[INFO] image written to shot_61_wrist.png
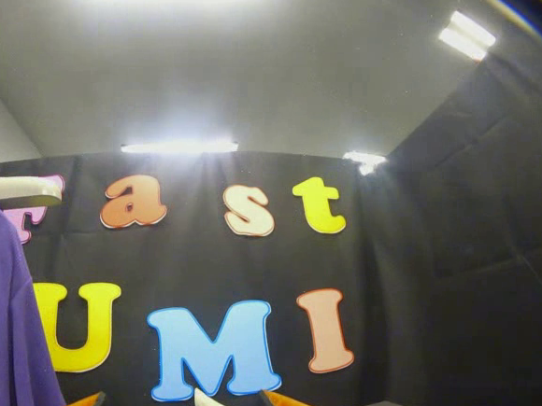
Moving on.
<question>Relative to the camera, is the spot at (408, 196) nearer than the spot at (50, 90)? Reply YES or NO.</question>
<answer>YES</answer>
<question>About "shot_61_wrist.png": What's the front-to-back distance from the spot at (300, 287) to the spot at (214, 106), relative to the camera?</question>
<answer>Roughly 176.6 cm</answer>
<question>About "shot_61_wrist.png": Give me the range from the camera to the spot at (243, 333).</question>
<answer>Roughly 75.9 cm</answer>
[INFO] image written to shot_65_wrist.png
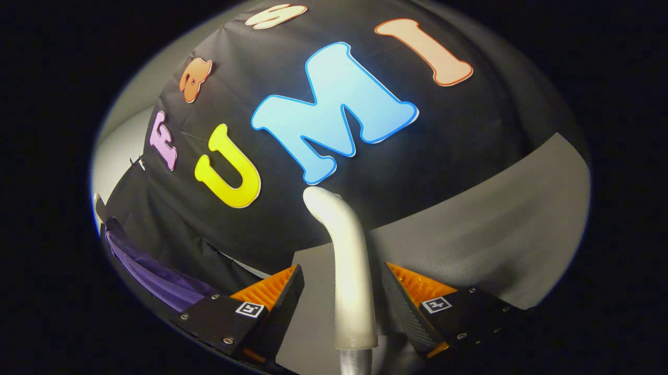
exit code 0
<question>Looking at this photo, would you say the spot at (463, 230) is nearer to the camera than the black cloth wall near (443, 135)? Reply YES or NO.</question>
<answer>YES</answer>
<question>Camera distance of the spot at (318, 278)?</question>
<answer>Roughly 22.5 cm</answer>
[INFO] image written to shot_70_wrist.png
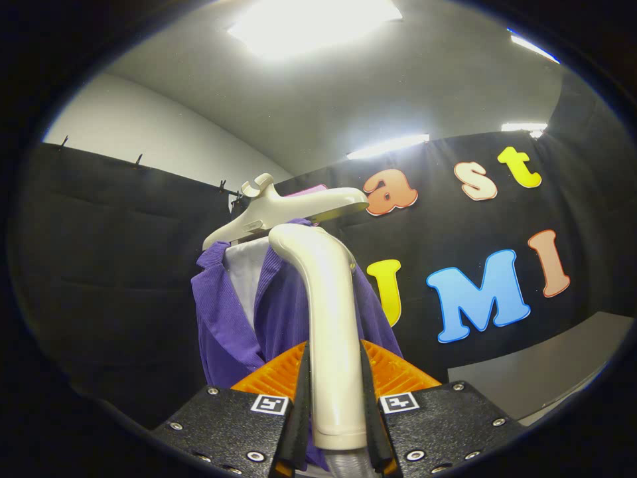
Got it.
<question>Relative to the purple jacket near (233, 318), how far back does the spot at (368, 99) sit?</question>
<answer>Roughly 154.7 cm</answer>
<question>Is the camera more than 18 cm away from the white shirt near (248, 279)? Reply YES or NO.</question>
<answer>YES</answer>
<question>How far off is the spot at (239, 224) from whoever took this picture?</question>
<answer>Roughly 41.1 cm</answer>
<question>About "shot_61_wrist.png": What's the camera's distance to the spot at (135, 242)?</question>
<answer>Roughly 87.9 cm</answer>
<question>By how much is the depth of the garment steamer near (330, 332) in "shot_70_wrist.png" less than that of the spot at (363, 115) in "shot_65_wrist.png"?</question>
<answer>23.7 cm</answer>
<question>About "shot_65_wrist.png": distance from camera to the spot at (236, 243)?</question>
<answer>Roughly 68.0 cm</answer>
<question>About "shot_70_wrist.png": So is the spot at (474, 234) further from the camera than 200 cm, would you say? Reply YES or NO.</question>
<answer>NO</answer>
